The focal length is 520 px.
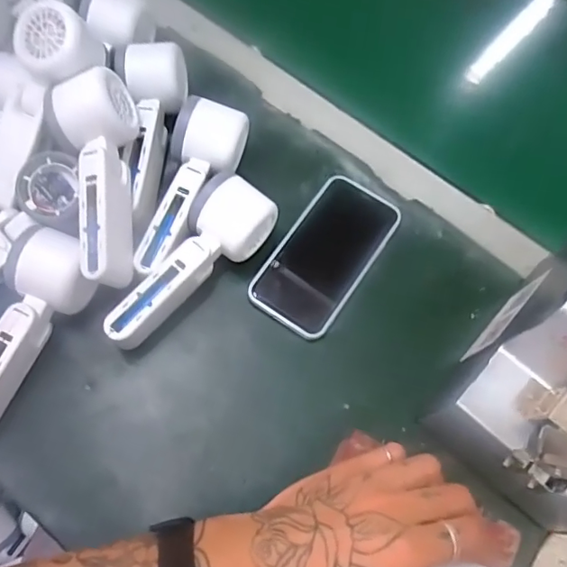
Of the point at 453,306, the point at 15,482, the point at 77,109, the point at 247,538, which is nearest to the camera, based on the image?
the point at 247,538

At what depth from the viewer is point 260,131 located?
19.94 inches

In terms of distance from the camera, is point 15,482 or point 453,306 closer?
point 15,482

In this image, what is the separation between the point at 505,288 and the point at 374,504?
0.245 m

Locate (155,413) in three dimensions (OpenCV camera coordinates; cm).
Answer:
(-10.1, 10.3, 40.1)

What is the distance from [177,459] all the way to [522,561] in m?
0.264

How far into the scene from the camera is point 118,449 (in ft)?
1.266

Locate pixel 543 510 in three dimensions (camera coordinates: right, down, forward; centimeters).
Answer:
(19.0, 16.7, 38.5)

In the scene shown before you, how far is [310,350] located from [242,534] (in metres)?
0.158

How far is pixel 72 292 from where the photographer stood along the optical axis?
38.9 centimetres

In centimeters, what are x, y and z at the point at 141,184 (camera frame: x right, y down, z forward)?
(-11.5, -7.9, 42.3)

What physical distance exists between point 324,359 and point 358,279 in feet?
0.241

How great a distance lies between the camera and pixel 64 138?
394 millimetres

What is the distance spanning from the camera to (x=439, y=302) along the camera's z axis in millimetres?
446

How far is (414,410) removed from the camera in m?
0.417

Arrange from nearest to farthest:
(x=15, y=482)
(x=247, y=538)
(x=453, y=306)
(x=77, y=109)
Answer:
(x=247, y=538) → (x=15, y=482) → (x=77, y=109) → (x=453, y=306)

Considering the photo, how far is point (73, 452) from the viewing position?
0.378 m

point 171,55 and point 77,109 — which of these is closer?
point 77,109

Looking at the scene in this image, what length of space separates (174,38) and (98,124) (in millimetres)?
179

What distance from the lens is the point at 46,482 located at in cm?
36.5

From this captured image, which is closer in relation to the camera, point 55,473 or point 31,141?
point 55,473

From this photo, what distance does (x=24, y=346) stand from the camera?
0.372 meters

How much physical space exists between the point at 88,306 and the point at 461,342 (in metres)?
0.307
